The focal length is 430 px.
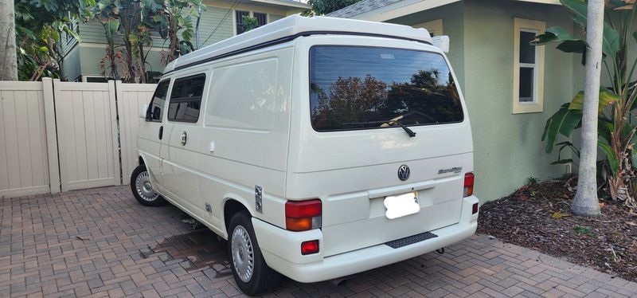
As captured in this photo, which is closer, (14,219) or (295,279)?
(295,279)

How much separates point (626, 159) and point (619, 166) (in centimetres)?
18

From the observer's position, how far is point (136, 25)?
12.8 metres

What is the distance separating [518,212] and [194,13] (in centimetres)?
1073

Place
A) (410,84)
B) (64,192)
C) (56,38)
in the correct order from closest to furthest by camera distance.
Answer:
(410,84)
(64,192)
(56,38)

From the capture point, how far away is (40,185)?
7703mm

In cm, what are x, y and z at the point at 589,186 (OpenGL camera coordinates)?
(342, -47, -548)

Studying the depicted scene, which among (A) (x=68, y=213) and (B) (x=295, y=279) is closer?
(B) (x=295, y=279)

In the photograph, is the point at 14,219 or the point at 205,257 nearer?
the point at 205,257

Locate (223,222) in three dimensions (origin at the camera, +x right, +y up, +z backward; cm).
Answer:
(-89, -69, -407)

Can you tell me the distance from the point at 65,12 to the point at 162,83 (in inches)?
212

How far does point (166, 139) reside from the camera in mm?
5305

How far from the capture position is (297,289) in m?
3.85

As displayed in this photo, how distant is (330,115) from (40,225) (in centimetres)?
494

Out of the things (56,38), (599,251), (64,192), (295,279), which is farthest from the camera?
(56,38)

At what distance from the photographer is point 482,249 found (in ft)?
15.8

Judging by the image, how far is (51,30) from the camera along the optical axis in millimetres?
11883

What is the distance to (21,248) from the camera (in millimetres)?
5023

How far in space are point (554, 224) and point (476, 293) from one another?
2.26 metres

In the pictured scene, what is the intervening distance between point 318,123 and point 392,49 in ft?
3.35

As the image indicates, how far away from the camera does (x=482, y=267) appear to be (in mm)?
4340

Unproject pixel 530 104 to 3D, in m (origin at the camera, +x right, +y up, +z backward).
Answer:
(3.30, 0.69, -6.76)

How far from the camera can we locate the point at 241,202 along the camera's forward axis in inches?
143
